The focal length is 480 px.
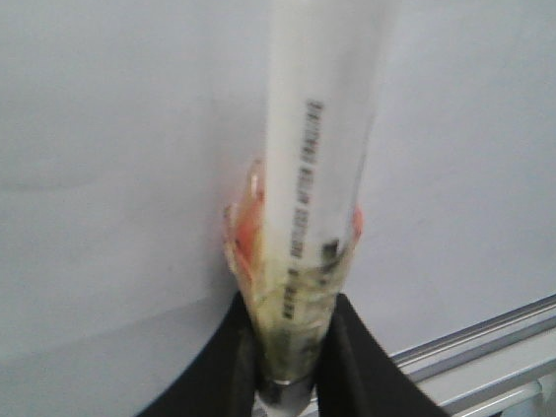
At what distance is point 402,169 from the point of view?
115 mm

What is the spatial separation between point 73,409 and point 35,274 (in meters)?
0.05

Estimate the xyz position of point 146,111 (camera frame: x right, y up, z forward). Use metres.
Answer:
(-0.023, 0.017, 0.084)

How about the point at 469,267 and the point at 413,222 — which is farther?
the point at 469,267

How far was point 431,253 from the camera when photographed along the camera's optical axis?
0.475 ft

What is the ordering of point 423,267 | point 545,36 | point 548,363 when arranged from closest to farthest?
point 545,36
point 423,267
point 548,363

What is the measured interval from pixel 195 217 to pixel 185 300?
2.7 centimetres

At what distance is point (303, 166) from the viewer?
7.0cm

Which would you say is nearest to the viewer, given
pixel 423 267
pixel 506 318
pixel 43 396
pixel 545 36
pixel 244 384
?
pixel 244 384

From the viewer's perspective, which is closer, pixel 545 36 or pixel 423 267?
pixel 545 36

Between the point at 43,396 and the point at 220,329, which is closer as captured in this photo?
the point at 220,329

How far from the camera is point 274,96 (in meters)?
0.07

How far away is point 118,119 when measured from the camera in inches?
3.29

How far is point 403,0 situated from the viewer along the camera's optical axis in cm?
8.5

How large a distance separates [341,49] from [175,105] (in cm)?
3.6

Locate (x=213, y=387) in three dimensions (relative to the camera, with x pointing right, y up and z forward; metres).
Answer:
(-0.010, -0.027, 0.076)

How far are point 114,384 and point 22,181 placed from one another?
0.07 m

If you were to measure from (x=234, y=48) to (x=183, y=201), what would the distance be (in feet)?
0.11

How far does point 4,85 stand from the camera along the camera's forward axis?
74mm

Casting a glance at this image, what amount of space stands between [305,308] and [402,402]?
2.4 centimetres

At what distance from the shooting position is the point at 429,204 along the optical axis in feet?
0.42

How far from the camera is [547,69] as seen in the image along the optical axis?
110 mm

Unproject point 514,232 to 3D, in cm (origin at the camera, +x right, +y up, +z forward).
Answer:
(7.5, -0.7, 15.3)
